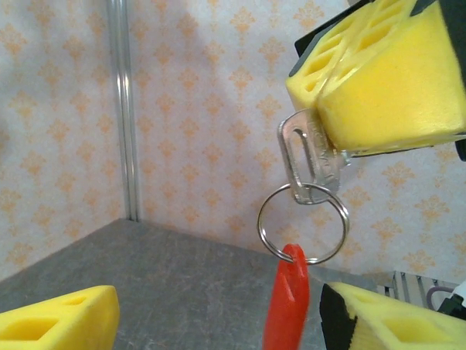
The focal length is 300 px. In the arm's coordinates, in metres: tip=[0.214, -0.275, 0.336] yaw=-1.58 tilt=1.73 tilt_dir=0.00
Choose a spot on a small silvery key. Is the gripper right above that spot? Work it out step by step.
Small silvery key: at (305, 157)
Going straight down, the gripper lands: below the picture
Offset right in the picture ≈ 0.022 m
Offset up in the picture ≈ 0.000 m
Picture right, in the arm's axes = (cos(yaw), sin(yaw)) = (cos(-1.58), sin(-1.58)) = (-0.009, -1.000)
Picture up, in the arm's axes = (-sin(yaw), cos(yaw)) = (1.000, -0.009)
Move = offset right · picture right + offset up · picture up = 0.022 · (-0.009, -1.000) + 0.000 · (1.000, -0.009) = (0.000, -0.022) m
Goal = tip + move = (0.214, -0.275) + (0.000, -0.022) = (0.214, -0.297) m
Distance to move = √(0.000² + (-0.022)²) = 0.022 m
Lined up (within 0.02 m)? 0.022 ≥ 0.02, so no
